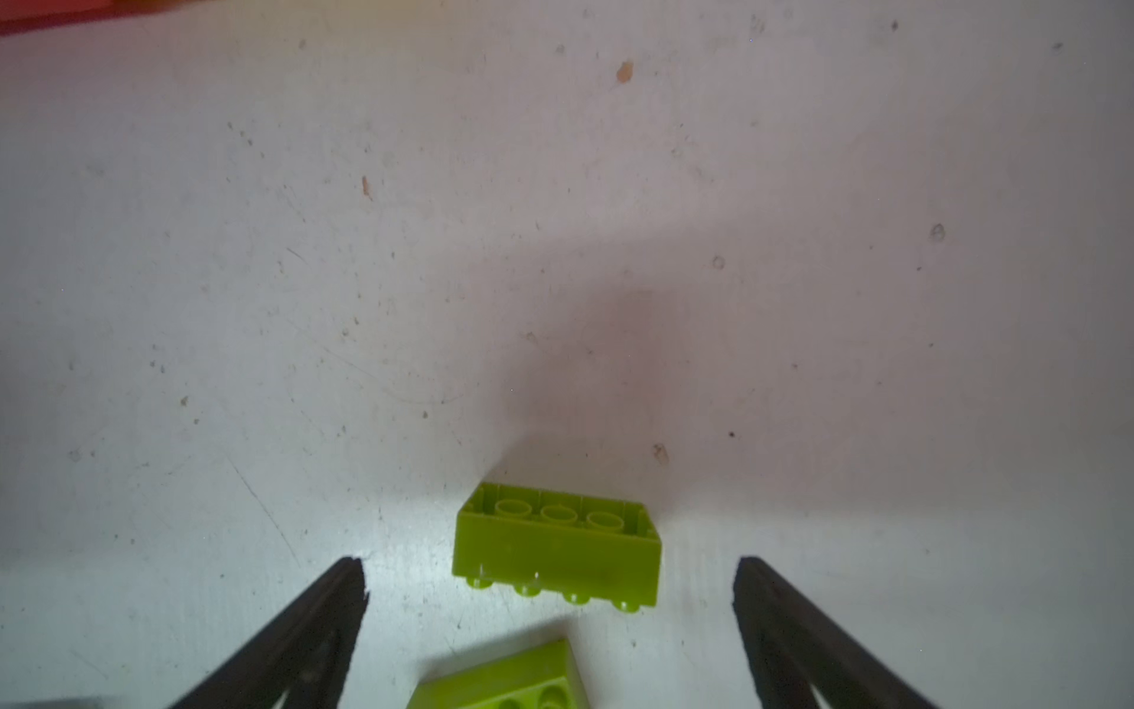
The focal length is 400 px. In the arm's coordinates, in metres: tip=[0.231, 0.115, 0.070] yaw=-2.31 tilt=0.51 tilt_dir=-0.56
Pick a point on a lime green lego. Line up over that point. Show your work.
Lime green lego: pixel (537, 540)
Going straight down, the gripper lands at: (551, 528)
Offset right in the picture ≈ -0.004 m
Offset up in the picture ≈ -0.003 m
Picture right, in the arm's axes = (cos(yaw), sin(yaw)) = (cos(-2.31), sin(-2.31)) = (-0.674, -0.739)
Picture up, in the arm's axes = (-sin(yaw), cos(yaw)) = (0.739, -0.674)
Move = offset right × picture right + offset up × picture up = -0.004 × (-0.674, -0.739) + (-0.003) × (0.739, -0.674) = (0.000, 0.005) m
Goal = tip + move = (0.231, 0.115) + (0.000, 0.005) = (0.231, 0.120) m
Length of the move = √(0.000² + 0.005²) = 0.005 m
Lined up already (within 0.02 m)? 0.005 < 0.02, so yes
